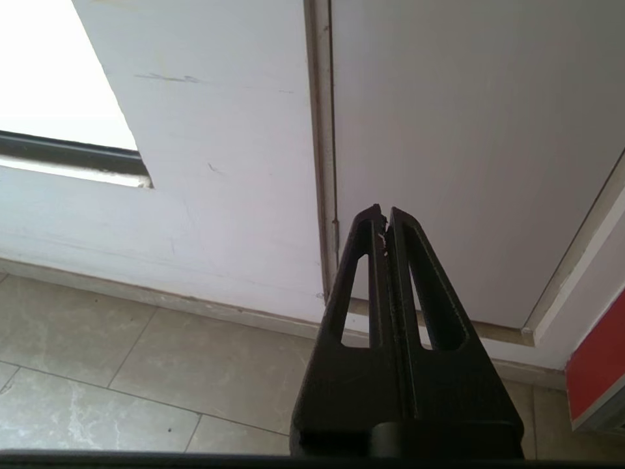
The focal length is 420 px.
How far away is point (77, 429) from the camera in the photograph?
3.737 feet

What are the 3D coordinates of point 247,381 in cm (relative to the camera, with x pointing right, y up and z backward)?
(-17.6, -40.9, -119.6)

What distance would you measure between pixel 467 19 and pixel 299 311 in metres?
0.855

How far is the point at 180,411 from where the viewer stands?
115.2 centimetres

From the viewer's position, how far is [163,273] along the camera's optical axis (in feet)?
4.128

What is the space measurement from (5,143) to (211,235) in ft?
1.841

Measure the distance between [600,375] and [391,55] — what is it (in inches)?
29.73

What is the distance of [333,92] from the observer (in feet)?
2.391

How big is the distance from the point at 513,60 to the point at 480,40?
0.059 metres

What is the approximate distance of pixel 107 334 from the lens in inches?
52.27

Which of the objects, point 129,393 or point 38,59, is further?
point 129,393

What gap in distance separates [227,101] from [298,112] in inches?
5.16

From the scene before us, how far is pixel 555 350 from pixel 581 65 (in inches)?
27.83

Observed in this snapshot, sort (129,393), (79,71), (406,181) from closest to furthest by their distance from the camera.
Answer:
(406,181) < (79,71) < (129,393)

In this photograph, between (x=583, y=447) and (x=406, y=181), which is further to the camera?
(x=583, y=447)

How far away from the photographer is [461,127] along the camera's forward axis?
0.702 meters

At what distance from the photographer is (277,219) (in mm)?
957

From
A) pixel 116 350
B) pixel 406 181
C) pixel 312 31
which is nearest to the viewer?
pixel 312 31

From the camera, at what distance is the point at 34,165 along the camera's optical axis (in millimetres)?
1081

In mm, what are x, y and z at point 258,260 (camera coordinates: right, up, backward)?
(-133, -65, -1086)

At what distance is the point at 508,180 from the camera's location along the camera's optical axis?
0.747 meters

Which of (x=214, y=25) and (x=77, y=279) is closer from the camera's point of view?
(x=214, y=25)

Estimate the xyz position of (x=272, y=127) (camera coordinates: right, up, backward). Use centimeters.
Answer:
(-7.0, 19.4, -78.5)
